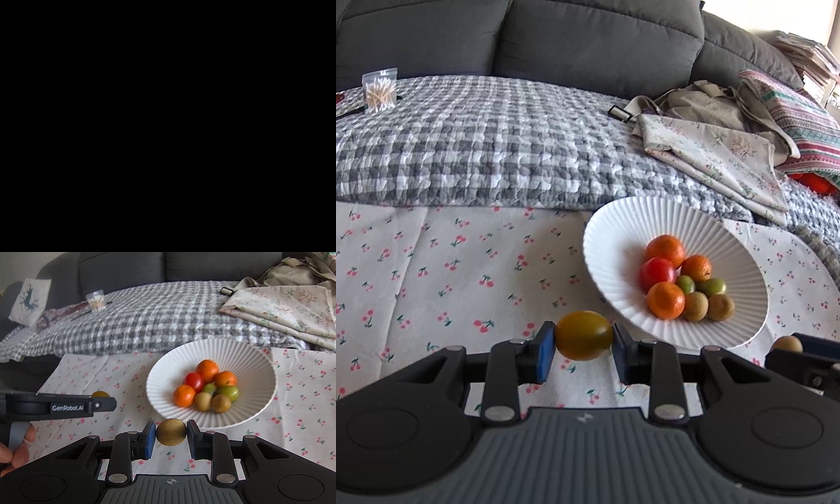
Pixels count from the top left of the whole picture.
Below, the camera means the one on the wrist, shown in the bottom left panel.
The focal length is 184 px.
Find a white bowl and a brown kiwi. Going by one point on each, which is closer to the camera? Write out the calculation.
White bowl: at (253, 368), depth ≈ 30.5 cm
Brown kiwi: at (171, 431), depth ≈ 12.6 cm
Comparison: 12.6 < 30.5
Answer: brown kiwi
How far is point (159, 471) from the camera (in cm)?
23.0
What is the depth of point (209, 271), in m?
0.717
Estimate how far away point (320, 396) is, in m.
0.245
